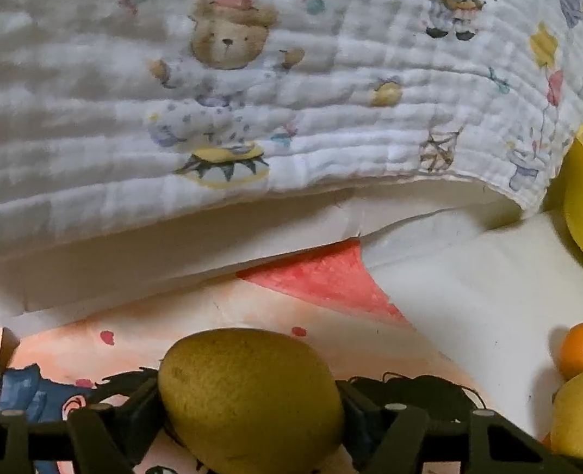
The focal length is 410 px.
How far into the scene is pixel 508,195, counting from the camera in m? A rough figure will do. approx. 0.24 m
Is pixel 21,329 more in the foreground than pixel 43,262? Return a boolean. false
between pixel 389,469 and pixel 184,50 which is further from camera pixel 184,50
Give an estimate of the distance between pixel 21,329 and pixel 389,469. Report lengths in m. A rough figure will do. approx. 0.17 m
How far away from the viewer does pixel 282,89 sit in m? A rough figure will do. approx. 0.14 m
Range to pixel 183,170 in m? A rough figure will do. approx. 0.12 m
